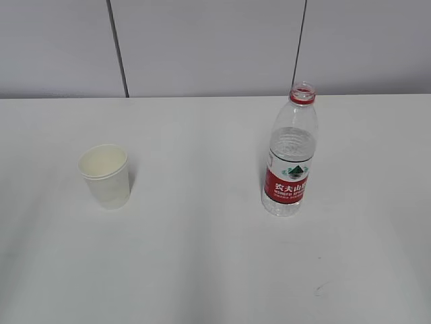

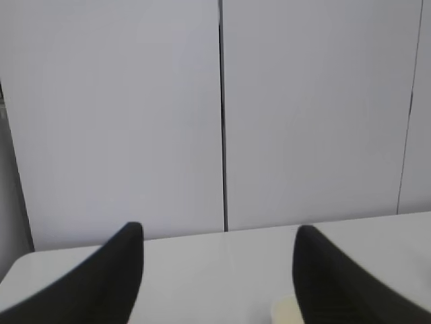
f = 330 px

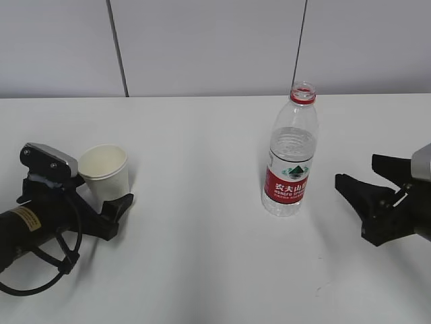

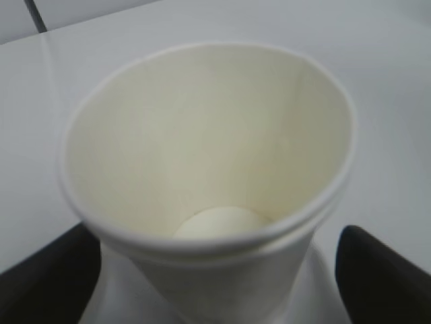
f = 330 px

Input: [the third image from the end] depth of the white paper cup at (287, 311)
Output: 36.6 cm.
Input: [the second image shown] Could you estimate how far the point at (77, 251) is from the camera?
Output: 62.7 cm.
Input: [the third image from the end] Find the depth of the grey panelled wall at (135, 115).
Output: 58.6 cm.
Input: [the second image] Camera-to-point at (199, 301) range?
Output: 49.7 cm.
